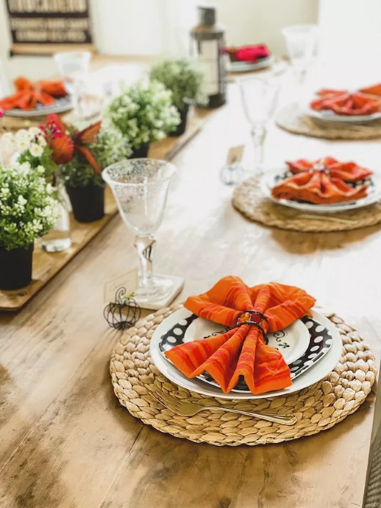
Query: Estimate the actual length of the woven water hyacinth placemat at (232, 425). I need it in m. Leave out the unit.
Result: 0.33
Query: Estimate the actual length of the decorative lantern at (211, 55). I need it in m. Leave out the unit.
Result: 0.28
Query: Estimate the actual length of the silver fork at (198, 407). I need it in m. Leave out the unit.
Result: 0.19
